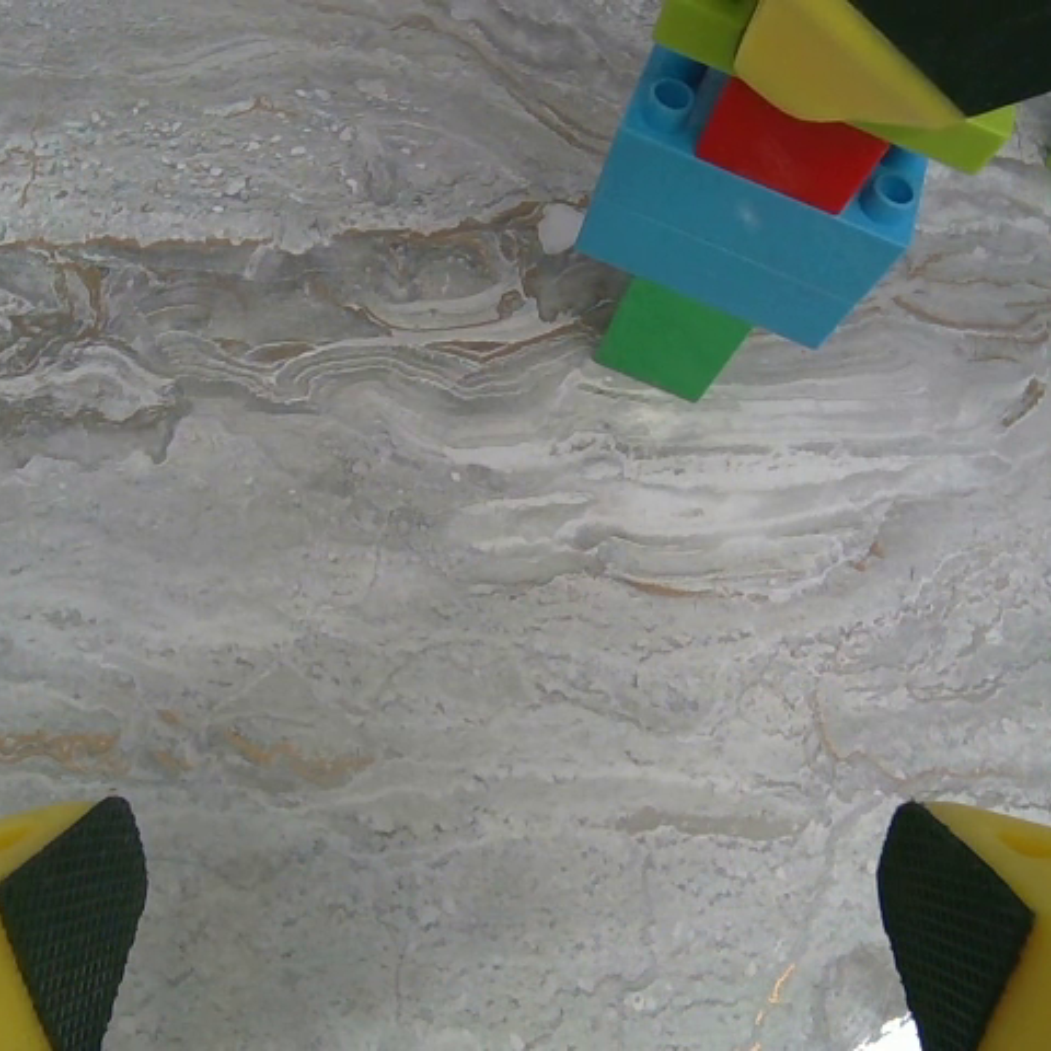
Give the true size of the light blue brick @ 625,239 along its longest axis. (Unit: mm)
60 mm
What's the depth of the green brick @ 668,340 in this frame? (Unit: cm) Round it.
22 cm
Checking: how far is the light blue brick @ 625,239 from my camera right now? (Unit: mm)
194 mm
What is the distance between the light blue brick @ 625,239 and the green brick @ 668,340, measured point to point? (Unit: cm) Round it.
4 cm
